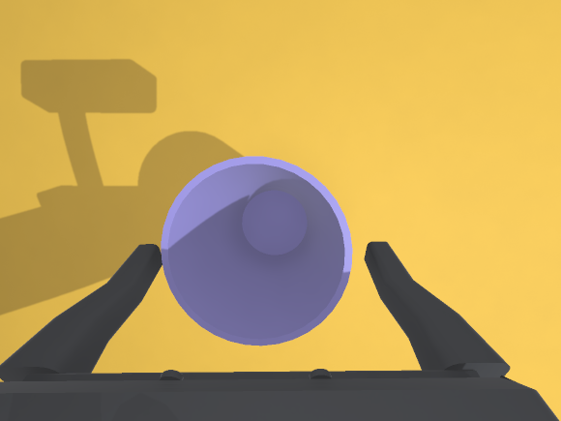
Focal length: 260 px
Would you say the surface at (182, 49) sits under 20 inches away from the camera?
Yes.
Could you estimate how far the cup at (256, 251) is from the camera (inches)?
About 7.6 inches.
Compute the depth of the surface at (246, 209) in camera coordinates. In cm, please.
Somewhere near 19.3 centimeters.
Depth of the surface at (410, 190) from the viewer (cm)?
Around 18.8 centimeters.
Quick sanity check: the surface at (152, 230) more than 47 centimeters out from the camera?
No.
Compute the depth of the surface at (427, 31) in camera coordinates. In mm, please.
Looks like 177 millimeters.
